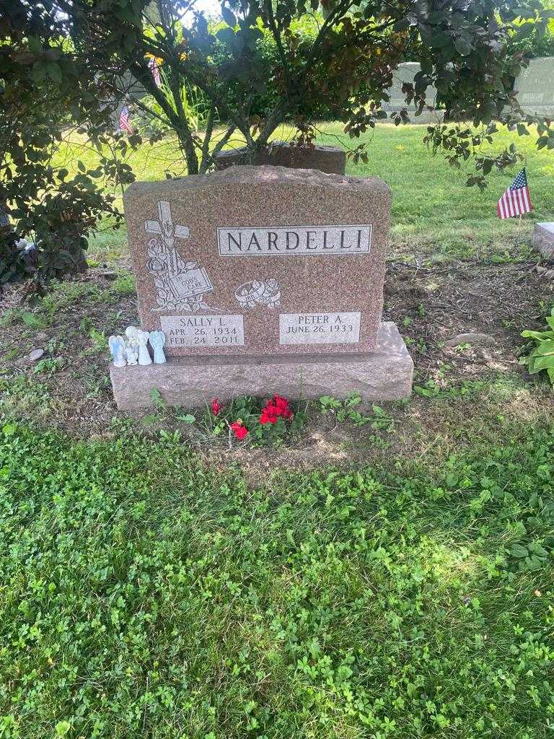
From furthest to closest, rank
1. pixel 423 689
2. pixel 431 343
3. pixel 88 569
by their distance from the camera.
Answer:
1. pixel 431 343
2. pixel 88 569
3. pixel 423 689

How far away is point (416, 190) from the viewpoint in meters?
7.24

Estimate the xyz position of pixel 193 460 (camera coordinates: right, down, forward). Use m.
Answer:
(-0.44, 0.48, 2.93)

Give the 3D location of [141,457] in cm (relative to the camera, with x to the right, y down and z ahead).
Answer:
(-73, 48, 298)

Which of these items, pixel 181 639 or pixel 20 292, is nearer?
pixel 181 639

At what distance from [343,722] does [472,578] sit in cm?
80

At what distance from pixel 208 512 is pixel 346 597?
0.76 m

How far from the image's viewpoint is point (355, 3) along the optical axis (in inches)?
115

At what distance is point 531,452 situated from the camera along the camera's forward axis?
292 centimetres

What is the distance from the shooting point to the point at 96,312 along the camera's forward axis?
14.3 feet

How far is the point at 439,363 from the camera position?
3629mm

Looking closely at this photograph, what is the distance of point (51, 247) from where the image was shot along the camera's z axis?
2.91m

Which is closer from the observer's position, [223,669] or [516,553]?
[223,669]

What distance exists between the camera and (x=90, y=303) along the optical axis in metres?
4.52

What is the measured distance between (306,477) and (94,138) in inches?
99.4

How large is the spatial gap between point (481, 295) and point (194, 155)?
95.8 inches

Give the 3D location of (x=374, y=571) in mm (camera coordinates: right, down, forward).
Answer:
(405, 842, 2311)

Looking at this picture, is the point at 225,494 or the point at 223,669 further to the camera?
the point at 225,494

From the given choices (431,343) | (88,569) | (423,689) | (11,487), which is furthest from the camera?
(431,343)

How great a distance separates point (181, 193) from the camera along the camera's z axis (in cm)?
294

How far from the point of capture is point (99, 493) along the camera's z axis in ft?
8.86

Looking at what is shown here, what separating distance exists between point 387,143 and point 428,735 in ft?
33.4

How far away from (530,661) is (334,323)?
6.33 ft
